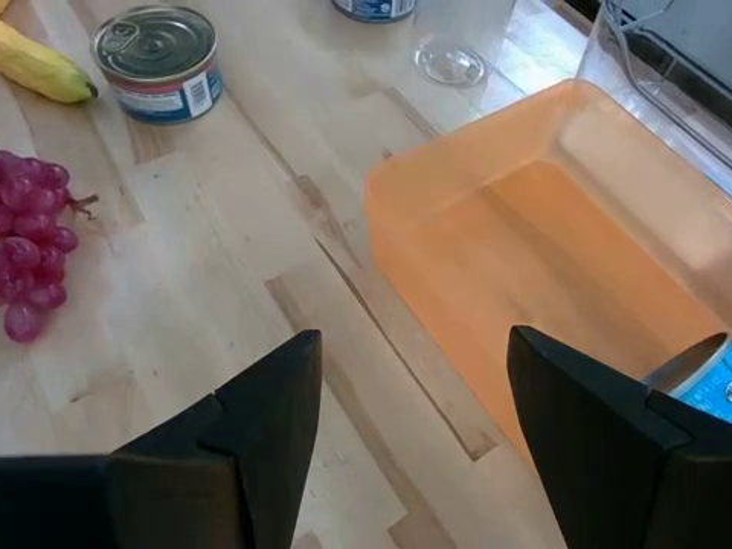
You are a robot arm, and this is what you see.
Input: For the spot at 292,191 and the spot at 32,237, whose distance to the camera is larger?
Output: The spot at 292,191.
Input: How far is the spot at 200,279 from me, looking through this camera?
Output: 30.9 centimeters.
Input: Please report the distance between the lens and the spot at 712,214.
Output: 29.4 centimeters.
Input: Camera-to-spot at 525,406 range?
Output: 10.0 centimeters.
